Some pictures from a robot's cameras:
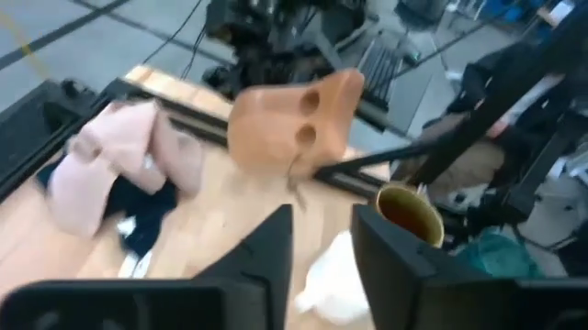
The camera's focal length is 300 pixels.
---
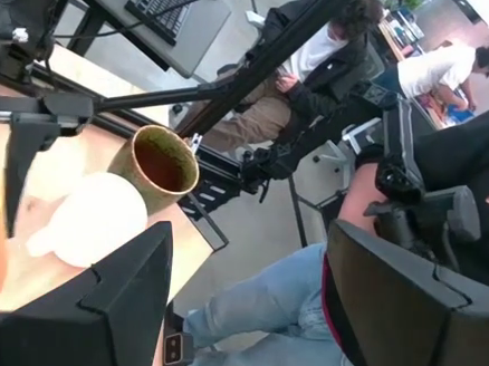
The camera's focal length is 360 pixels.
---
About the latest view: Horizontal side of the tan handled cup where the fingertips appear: right
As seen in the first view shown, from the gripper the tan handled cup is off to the right.
